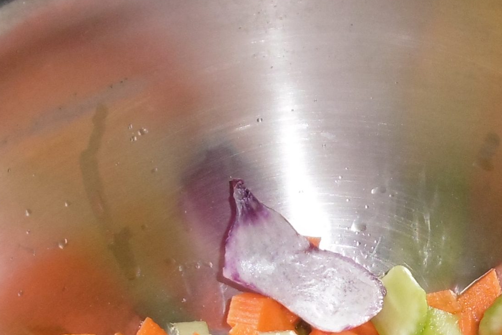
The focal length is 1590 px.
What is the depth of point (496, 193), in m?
0.372
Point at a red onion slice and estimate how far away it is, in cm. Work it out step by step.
Pixel: (296, 267)
Endpoints: (229, 224), (370, 318)
Size in pixels = sqrt((370 - 229)^2 + (318 - 224)^2) = 169 px
Actual size: about 3.9 cm
Distance from the camera = focal length * actual size / size in pixels = 1590 * 3.9 / 169 = 36.7 cm
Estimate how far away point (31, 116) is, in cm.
33.8
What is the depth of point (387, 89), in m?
0.364
